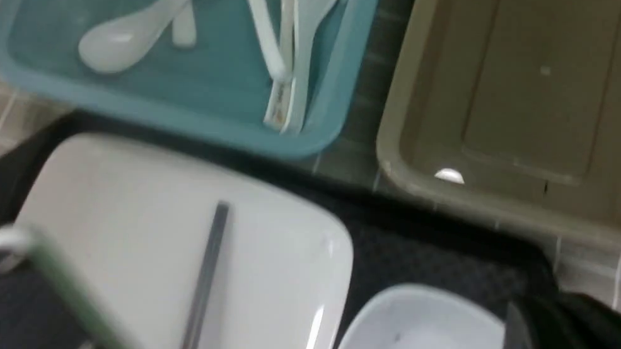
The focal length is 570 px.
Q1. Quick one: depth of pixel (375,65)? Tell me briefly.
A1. Pixel (375,65) lies at roughly 45.8 centimetres from the camera.

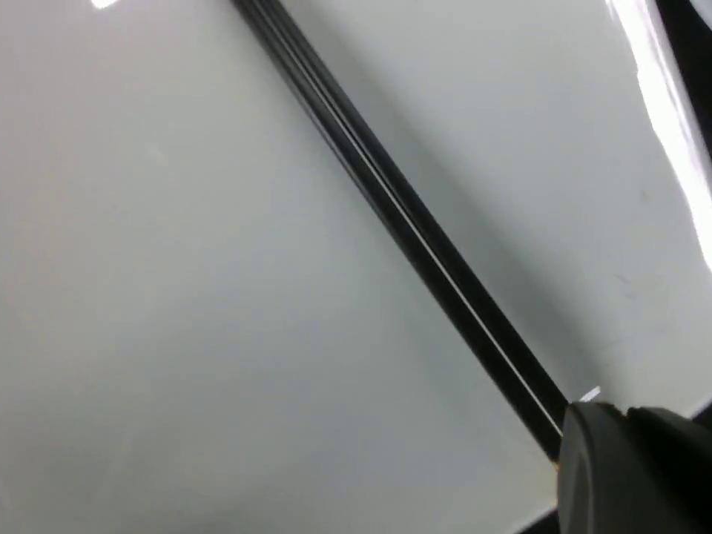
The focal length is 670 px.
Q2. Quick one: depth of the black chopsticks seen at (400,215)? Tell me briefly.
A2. The black chopsticks seen at (400,215) lies at roughly 18.9 centimetres from the camera.

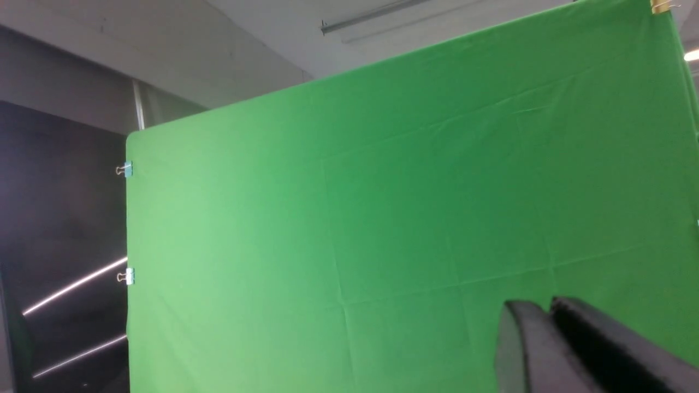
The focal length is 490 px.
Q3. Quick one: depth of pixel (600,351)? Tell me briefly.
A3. Pixel (600,351) lies at roughly 8.9 centimetres from the camera.

